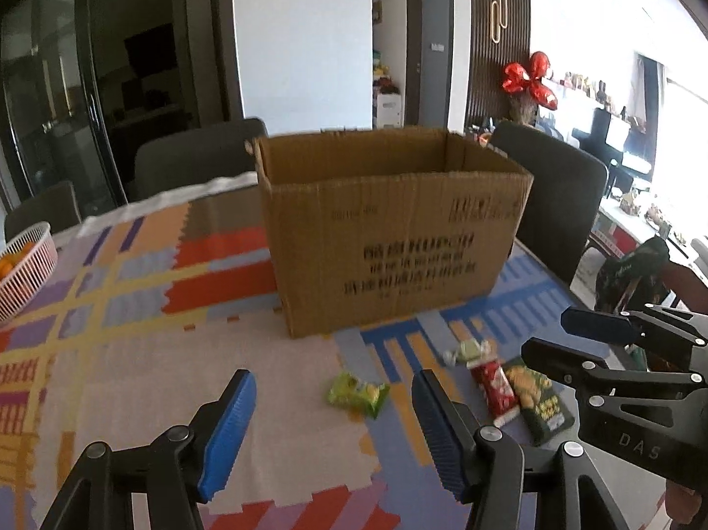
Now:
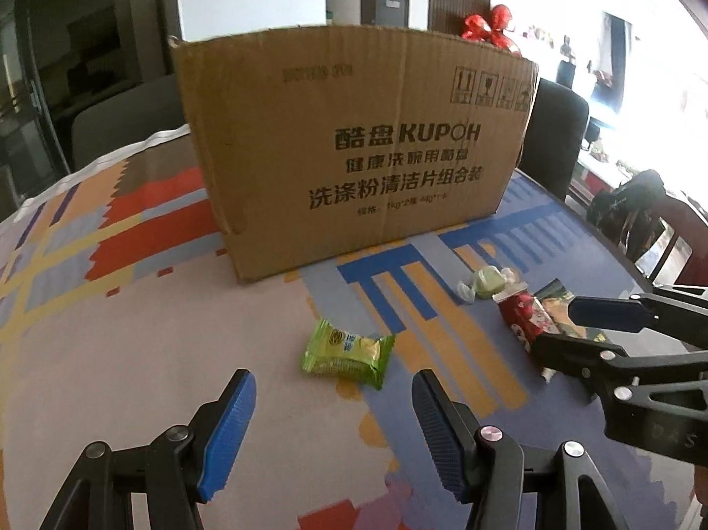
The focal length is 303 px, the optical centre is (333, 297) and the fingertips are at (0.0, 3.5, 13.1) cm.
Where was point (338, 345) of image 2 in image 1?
[353, 387]
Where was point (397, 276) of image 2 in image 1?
[401, 342]
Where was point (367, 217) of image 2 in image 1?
[383, 300]
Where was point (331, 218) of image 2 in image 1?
[358, 300]
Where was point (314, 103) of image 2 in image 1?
[350, 231]
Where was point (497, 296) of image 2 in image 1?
[470, 364]
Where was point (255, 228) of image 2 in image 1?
[305, 305]
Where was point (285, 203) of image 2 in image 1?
[327, 291]
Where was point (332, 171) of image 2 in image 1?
[360, 272]
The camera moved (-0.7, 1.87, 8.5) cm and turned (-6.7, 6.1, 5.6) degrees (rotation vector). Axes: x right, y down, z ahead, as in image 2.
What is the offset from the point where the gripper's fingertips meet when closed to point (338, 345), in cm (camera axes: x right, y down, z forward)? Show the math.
Match in image 1: (353, 387)
Lens distortion: too large to triangulate
Depth ≈ 15.3 cm
Right of the camera = (x - centre x) * depth / focal length = (338 - 333) * 15.3 / 303 = 0.3 cm
Down from the camera = (y - centre y) * depth / focal length = (345 - 297) * 15.3 / 303 = 2.4 cm
Offset = (right, down, depth) - fingertips = (0.3, 2.4, 15.3) - (0.0, 3.5, 13.1) = (0.3, -1.1, 2.2) cm
Between the fingers? no
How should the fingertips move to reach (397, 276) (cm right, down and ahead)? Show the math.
Match in image 1: (401, 342)
Lens distortion: small
With the camera's turn undone = (401, 342) rotated by (6.7, -6.1, -5.6) degrees = (370, 301)
Disparity in x = 370 - 397 = -27 px
Pixels from centre = 370 - 333 = 37 px
Depth = (focal length * move right - pixels from centre * move ahead) / disparity = (303 * (-0.7) - 37 * 8.5) / (-27) = (-212.1 - 314.5) / (-27) = -526.6 / (-27) = 19.5 cm
Right of the camera = (x - centre x) * depth / focal length = (397 - 333) * 19.5 / 303 = 4.1 cm
Down from the camera = (y - centre y) * depth / focal length = (276 - 297) * 19.5 / 303 = -1.4 cm
Offset = (right, down, depth) - fingertips = (4.1, -1.4, 19.5) - (0.0, 3.5, 13.1) = (4.1, -4.9, 6.4) cm
Between the fingers? no
